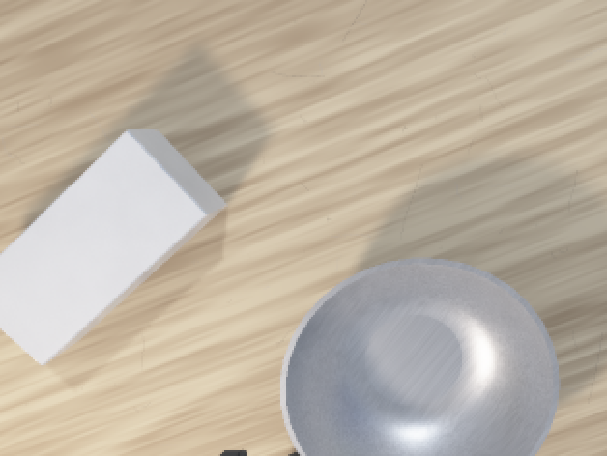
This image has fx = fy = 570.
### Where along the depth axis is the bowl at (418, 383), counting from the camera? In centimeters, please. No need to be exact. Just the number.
33

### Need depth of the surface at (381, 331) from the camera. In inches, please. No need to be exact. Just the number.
13

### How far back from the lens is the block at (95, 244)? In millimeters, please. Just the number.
303

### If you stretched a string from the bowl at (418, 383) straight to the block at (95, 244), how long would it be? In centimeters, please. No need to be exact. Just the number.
19

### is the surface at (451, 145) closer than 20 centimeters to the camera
No.

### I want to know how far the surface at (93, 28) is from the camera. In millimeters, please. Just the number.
328

